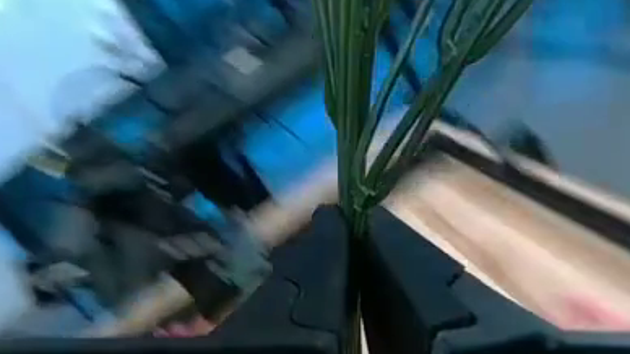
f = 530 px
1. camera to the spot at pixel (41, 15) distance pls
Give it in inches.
103.1 inches.
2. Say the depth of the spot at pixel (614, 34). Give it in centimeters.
249.7 centimeters.
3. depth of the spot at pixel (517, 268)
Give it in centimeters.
50.3 centimeters.
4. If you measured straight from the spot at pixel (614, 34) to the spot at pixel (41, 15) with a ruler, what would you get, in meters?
2.852 meters.
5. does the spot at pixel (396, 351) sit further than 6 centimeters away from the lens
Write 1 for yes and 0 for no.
1
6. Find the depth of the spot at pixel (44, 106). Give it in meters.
2.697 meters.
